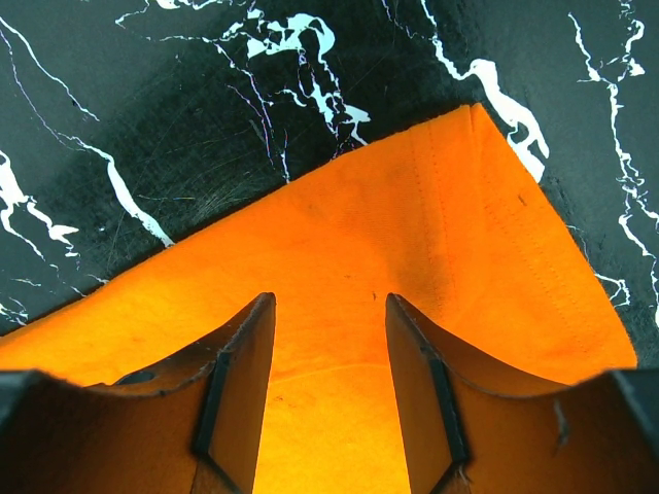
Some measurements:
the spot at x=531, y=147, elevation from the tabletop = 0.0 inches
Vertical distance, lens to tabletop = 6.2 inches
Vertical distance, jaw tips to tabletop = 1.1 inches
